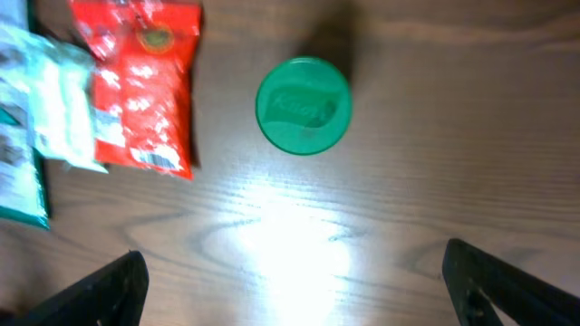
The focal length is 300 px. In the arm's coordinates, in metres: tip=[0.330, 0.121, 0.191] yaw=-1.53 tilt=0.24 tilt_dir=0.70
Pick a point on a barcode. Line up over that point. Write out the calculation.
Barcode: at (154, 158)
Where the gripper would land: (319, 149)
Gap right in the picture: about -0.157 m
Gap up in the picture: about -0.009 m
Picture right, in the arm's axes = (cos(yaw), sin(yaw)) = (cos(-1.53), sin(-1.53)) = (0.041, -0.999)
Picture up, in the arm's axes = (-sin(yaw), cos(yaw)) = (0.999, 0.041)
Move = gap right * picture right + gap up * picture up = -0.157 * (0.041, -0.999) + (-0.009) * (0.999, 0.041) = (-0.015, 0.156) m
New position = tip + move = (0.330, 0.121) + (-0.015, 0.156) = (0.315, 0.277) m
Distance to move = sqrt((-0.015)^2 + 0.156^2) = 0.157 m
Lined up already (within 0.02 m)? 0.157 >= 0.02, so no
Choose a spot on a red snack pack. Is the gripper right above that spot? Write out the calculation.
Red snack pack: at (140, 33)
Where the gripper would land: (319, 149)
Gap right in the picture: about -0.160 m
Gap up in the picture: about 0.106 m
Picture right, in the arm's axes = (cos(yaw), sin(yaw)) = (cos(-1.53), sin(-1.53)) = (0.041, -0.999)
Picture up, in the arm's axes = (-sin(yaw), cos(yaw)) = (0.999, 0.041)
Move = gap right * picture right + gap up * picture up = -0.160 * (0.041, -0.999) + 0.106 * (0.999, 0.041) = (0.099, 0.164) m
New position = tip + move = (0.330, 0.121) + (0.099, 0.164) = (0.429, 0.285) m
Distance to move = sqrt(0.099^2 + 0.164^2) = 0.192 m
Lined up (within 0.02 m)? 0.192 >= 0.02, so no
